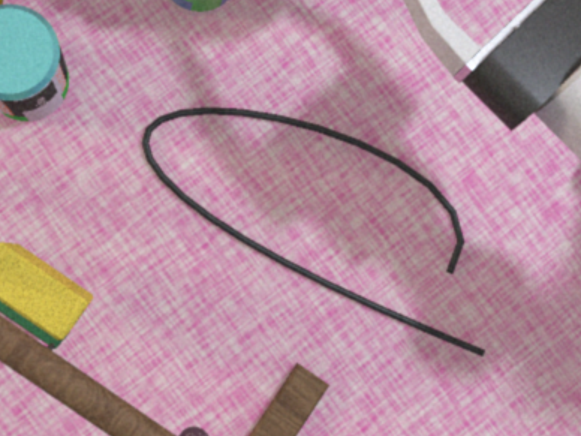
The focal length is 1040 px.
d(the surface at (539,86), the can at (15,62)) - 33.9 centimeters
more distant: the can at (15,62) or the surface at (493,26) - the surface at (493,26)
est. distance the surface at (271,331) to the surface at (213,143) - 15.7 centimeters
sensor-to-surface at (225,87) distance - 82.8 centimeters
